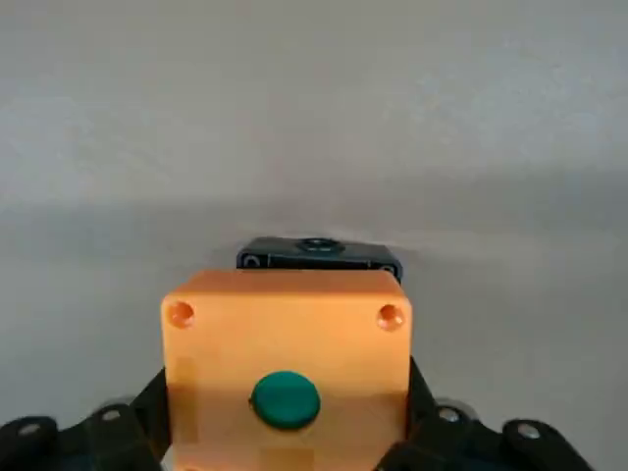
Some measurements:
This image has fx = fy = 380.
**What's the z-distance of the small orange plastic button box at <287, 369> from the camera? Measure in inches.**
Estimated at 4.5 inches.

